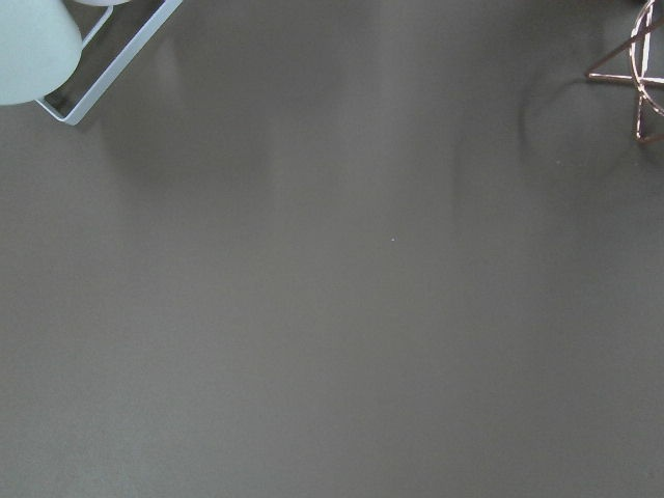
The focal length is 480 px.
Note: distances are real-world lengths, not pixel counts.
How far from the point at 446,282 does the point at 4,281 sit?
0.33m

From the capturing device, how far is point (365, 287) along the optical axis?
35.8 cm

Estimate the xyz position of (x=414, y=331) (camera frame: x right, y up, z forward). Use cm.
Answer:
(6.1, -5.9, 35.8)

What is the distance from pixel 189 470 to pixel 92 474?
0.245 ft

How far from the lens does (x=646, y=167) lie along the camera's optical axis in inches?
13.73

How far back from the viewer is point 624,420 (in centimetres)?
35.7

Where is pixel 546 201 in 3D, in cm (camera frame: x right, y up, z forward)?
(15.6, 3.6, 35.2)

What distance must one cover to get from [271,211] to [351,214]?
2.32 inches

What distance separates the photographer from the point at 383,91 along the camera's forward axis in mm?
351

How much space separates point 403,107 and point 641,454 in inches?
12.34

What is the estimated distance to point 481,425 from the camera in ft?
1.18

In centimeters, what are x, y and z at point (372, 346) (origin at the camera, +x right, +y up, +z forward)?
(3.0, -7.0, 35.9)

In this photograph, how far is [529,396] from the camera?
35.8 cm

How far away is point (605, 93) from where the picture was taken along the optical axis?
347 millimetres

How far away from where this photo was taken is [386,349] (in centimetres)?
35.9

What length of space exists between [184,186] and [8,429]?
0.758 ft

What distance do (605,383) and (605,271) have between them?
8.3 centimetres

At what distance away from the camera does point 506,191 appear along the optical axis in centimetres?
35.2
